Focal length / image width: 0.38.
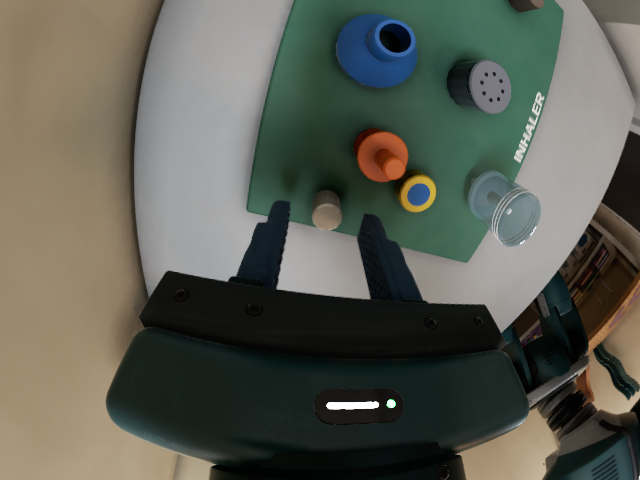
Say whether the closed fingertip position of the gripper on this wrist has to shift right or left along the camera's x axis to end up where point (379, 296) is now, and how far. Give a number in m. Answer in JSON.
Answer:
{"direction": "right", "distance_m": 0.023}

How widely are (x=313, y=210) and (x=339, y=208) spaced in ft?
0.056

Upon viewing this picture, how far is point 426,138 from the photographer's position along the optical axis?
0.495 feet

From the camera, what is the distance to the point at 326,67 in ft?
0.412

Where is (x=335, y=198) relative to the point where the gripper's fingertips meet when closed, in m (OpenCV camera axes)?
(0.007, -0.017, 0.013)

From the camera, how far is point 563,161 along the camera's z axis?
15.5 centimetres

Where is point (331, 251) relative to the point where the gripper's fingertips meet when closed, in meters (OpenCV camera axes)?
(0.007, 0.022, 0.062)

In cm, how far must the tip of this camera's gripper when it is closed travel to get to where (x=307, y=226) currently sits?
5.0

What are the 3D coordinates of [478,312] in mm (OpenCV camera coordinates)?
(56, 25, 69)

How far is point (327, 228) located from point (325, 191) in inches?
1.12

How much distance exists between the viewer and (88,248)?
13.0 cm

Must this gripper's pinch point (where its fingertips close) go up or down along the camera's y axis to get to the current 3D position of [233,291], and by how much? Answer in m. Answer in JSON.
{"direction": "down", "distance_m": 0.026}

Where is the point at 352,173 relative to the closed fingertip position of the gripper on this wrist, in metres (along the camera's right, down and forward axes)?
(0.020, -0.035, 0.015)

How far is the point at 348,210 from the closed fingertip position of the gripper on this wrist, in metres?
0.038

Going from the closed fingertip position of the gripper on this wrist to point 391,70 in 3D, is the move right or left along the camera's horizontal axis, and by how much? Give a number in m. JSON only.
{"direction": "right", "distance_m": 0.036}

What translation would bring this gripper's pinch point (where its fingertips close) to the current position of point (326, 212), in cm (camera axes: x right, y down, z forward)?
(0.1, -0.6, 0.3)

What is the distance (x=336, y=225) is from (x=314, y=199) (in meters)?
0.026

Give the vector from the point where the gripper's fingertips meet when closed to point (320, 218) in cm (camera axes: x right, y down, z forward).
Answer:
(-0.3, -0.2, 0.5)

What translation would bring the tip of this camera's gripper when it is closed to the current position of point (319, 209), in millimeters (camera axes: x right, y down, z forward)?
(-4, -7, 2)

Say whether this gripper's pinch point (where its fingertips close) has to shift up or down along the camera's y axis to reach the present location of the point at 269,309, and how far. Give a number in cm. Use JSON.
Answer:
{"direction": "down", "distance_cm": 3.0}
